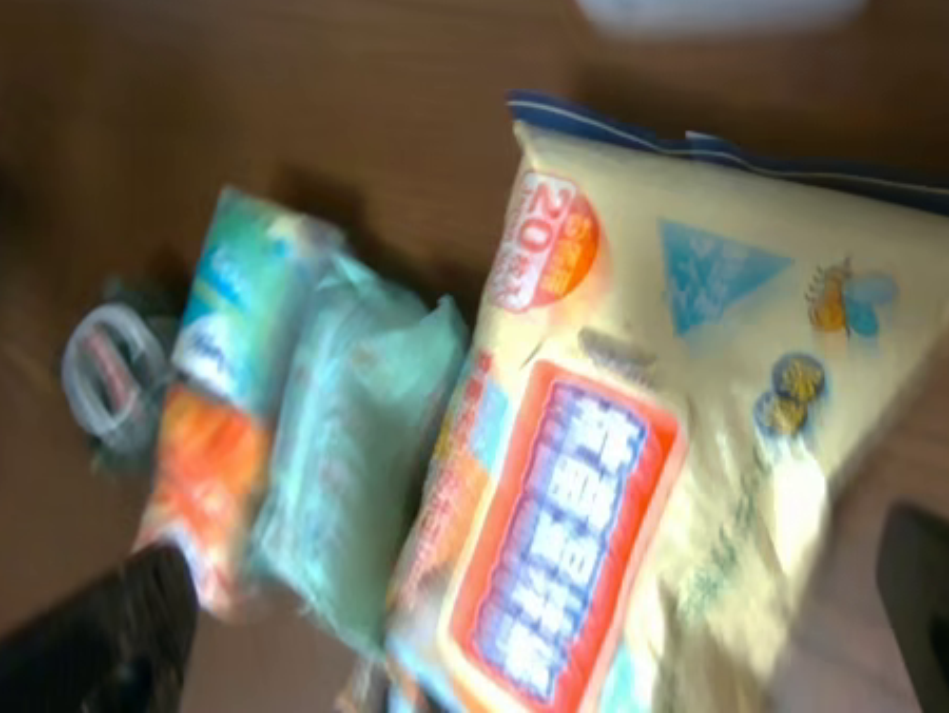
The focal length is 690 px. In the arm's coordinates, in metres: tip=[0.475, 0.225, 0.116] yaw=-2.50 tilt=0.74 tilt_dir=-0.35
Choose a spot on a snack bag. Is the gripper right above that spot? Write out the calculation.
Snack bag: pixel (724, 302)
Where the gripper would land: (650, 531)
Gap right in the picture ≈ 0.018 m
Gap up in the picture ≈ 0.051 m
Picture right, in the arm's axes = (cos(yaw), sin(yaw)) = (cos(-2.50), sin(-2.50)) = (-0.801, -0.598)
Picture up, in the arm's axes = (-sin(yaw), cos(yaw)) = (0.598, -0.801)
Move = gap right × picture right + gap up × picture up = 0.018 × (-0.801, -0.598) + 0.051 × (0.598, -0.801) = (0.016, -0.052) m
Target = tip + move = (0.475, 0.225) + (0.016, -0.052) = (0.491, 0.173) m
Length of the move = √(0.016² + (-0.052)²) = 0.054 m
Lined up (within 0.02 m)? 0.054 ≥ 0.02, so no
